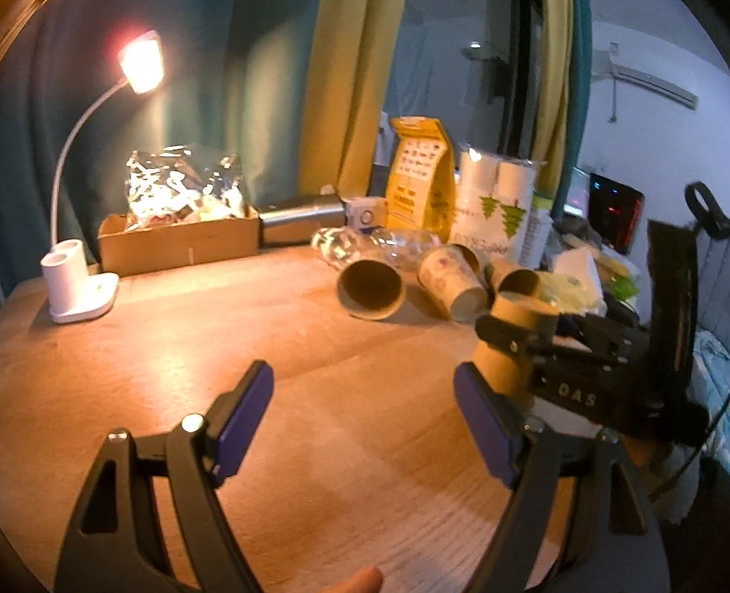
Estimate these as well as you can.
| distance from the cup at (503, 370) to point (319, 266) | 12.8 inches |
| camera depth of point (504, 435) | 2.8 inches |
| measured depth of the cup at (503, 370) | 7.0 inches |
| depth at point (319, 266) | 17.3 inches |
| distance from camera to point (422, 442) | 7.4 inches |
